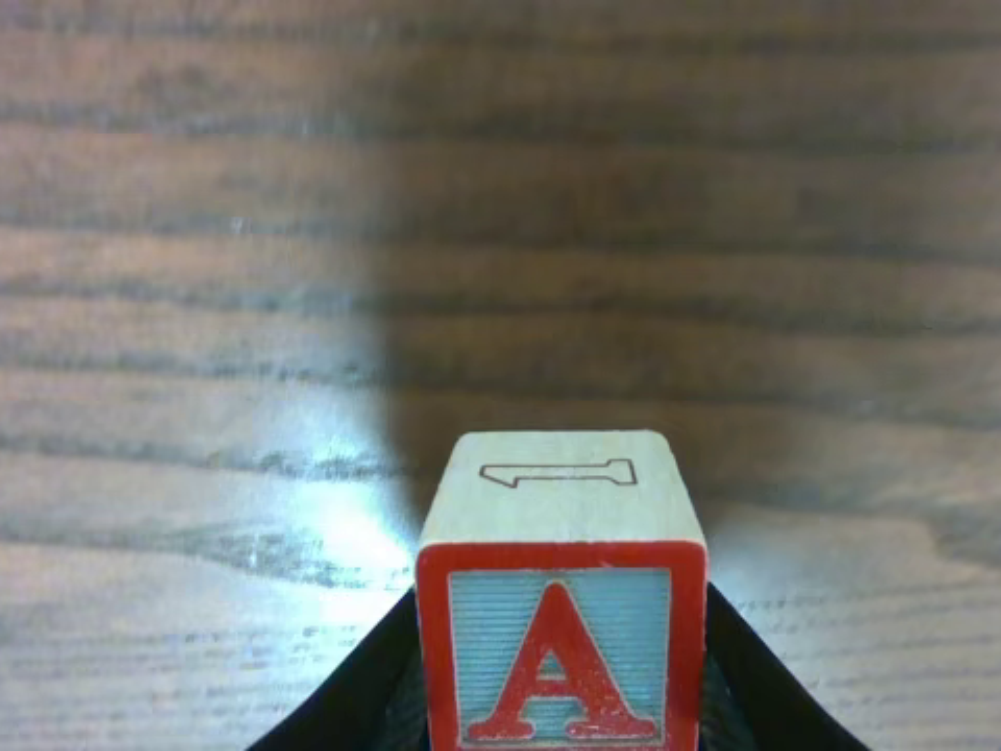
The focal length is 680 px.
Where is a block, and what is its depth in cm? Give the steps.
Location: (559, 572)
Edges: (418, 591), (703, 591)
Size in the image = 703 - 418 = 285 px
Real size ≈ 2.9 cm
Depth = focal length * real size / size in the image = 680 * 2.9 / 285 = 6.9 cm
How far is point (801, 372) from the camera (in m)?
0.093
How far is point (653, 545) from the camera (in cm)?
6.7
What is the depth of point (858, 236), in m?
0.087
